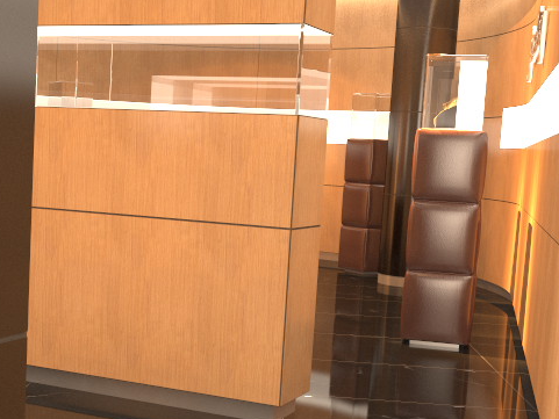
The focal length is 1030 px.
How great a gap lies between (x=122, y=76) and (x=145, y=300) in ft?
3.61

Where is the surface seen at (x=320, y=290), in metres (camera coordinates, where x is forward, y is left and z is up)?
(9.92, -0.39, -0.78)

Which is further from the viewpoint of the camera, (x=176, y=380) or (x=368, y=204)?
(x=368, y=204)

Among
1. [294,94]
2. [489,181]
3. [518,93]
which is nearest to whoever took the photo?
[294,94]

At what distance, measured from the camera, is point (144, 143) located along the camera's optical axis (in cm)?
499

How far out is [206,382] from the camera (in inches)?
193

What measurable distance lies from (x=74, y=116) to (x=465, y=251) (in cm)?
314

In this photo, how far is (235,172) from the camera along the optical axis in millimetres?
4816

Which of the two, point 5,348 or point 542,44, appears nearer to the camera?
point 5,348

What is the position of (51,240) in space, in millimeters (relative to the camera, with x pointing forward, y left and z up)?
(5201, 1165, -159)

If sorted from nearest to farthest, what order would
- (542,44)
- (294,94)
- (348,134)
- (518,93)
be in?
1. (294,94)
2. (542,44)
3. (518,93)
4. (348,134)

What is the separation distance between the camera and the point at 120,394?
5139 millimetres

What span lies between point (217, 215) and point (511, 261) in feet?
18.2

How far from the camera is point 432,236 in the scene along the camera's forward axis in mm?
7184

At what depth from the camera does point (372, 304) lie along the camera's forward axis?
9183 mm

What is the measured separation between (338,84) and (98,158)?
8023 mm

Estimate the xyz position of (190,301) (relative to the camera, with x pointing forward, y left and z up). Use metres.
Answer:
(4.92, 0.43, -0.44)

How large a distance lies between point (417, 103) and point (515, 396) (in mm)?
5158

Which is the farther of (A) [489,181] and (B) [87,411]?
(A) [489,181]

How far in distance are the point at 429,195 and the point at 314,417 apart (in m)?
2.57

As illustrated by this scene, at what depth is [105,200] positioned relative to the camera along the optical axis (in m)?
5.08

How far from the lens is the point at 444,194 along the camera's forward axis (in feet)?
23.5

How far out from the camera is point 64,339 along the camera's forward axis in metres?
5.19
